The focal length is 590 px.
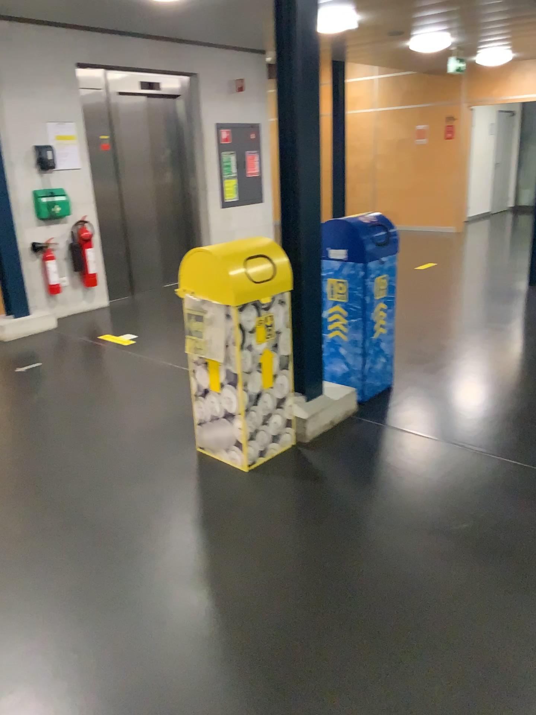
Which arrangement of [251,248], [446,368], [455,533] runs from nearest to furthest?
1. [455,533]
2. [251,248]
3. [446,368]

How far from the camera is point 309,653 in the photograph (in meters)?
1.79

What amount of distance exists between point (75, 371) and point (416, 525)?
278 cm

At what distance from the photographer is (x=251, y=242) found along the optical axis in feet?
8.87

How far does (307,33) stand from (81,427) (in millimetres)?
2381

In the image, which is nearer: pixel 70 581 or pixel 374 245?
pixel 70 581

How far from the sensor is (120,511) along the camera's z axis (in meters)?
2.56

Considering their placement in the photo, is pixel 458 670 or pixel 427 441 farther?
pixel 427 441

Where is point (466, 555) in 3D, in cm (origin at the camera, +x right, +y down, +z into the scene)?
(73, 76, 219)

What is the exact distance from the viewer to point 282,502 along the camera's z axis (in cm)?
258

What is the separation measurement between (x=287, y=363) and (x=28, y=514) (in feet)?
4.50

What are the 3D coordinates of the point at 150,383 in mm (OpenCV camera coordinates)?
(-781, 222, 4000)

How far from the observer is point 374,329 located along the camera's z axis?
11.1 ft

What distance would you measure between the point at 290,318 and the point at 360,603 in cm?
156

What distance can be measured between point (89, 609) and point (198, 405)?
3.75 ft

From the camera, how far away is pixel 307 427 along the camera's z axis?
3141 millimetres

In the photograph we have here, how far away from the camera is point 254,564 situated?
220 cm

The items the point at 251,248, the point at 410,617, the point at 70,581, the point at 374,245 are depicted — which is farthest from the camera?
the point at 374,245

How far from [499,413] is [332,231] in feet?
4.55

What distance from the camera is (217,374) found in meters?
2.81

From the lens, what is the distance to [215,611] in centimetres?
198

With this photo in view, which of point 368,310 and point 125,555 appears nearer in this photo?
point 125,555

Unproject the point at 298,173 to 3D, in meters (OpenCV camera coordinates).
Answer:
(0.16, -0.89, 3.00)
